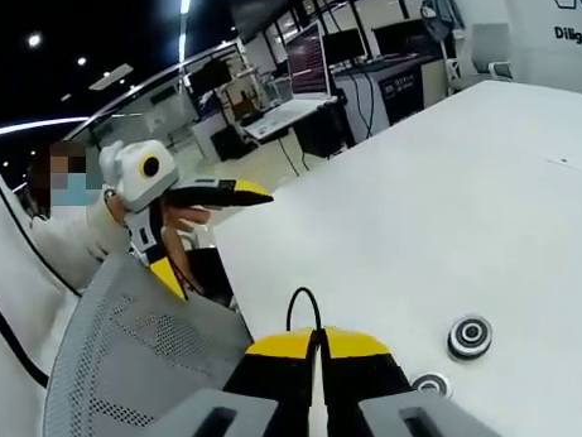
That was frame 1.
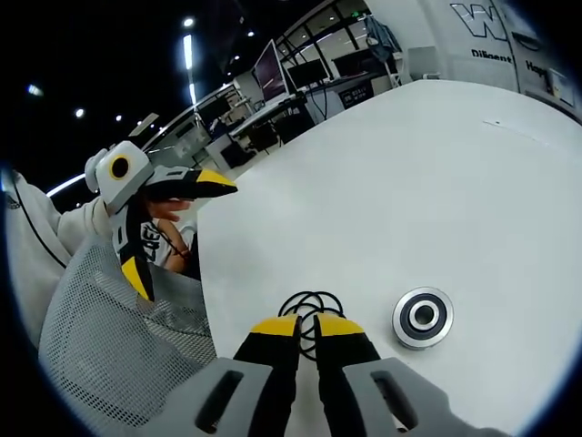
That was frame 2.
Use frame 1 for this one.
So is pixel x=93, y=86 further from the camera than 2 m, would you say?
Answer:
Yep.
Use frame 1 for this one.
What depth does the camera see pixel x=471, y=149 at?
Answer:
0.444 m.
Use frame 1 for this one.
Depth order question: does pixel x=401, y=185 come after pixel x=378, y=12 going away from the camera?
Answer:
Nope.
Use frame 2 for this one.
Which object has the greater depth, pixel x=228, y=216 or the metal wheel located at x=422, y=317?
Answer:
Pixel x=228, y=216.
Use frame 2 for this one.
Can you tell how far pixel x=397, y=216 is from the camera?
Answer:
0.178 m.
